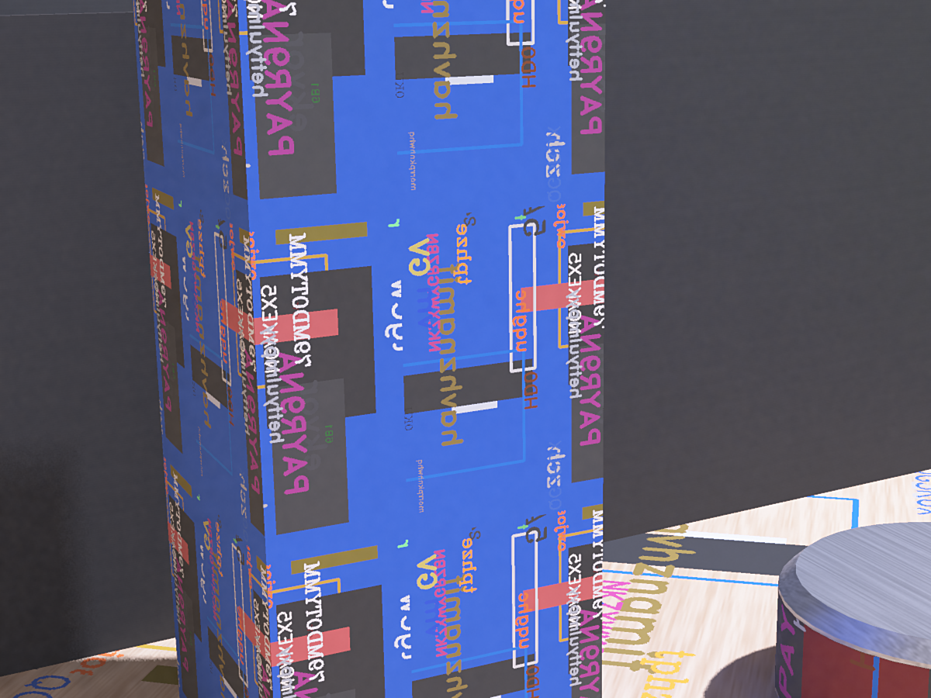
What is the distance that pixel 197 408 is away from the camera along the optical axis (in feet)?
1.074

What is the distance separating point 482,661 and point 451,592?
0.018 m

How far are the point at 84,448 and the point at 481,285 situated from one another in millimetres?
148

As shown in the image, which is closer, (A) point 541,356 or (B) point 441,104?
(B) point 441,104

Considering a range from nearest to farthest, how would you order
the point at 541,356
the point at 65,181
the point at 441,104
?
the point at 441,104 < the point at 541,356 < the point at 65,181

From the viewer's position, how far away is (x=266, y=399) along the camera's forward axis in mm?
286

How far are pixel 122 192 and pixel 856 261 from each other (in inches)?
10.01

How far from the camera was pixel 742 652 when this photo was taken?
40.8 centimetres

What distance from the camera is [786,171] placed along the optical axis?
494mm

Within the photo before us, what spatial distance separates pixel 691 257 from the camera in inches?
19.00

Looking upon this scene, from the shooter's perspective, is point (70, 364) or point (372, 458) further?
point (70, 364)

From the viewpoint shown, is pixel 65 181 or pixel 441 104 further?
pixel 65 181

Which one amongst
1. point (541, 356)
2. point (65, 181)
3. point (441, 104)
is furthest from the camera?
point (65, 181)

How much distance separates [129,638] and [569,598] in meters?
0.148

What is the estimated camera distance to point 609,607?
438mm

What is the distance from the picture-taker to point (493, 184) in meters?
0.298

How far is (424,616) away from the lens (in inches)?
12.26

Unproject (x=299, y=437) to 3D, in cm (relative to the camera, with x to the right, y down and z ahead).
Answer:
(-3.2, 1.7, 29.1)

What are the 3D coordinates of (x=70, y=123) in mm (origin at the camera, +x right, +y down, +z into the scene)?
(-99, -56, 381)

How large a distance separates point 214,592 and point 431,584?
0.174ft

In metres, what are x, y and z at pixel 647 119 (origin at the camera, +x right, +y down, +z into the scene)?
(0.055, -0.070, 0.464)

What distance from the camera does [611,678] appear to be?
15.54 inches

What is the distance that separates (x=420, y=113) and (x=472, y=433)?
0.215ft
